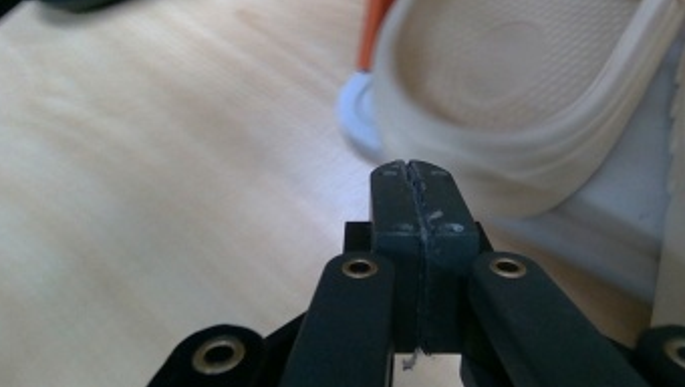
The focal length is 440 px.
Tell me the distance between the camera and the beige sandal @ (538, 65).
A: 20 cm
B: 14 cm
B
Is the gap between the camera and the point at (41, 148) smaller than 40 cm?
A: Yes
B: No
A
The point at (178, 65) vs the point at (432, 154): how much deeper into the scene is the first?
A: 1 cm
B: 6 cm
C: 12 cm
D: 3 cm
C
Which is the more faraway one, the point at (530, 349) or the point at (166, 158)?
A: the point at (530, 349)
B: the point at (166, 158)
B
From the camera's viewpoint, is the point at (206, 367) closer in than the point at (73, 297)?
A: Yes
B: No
A
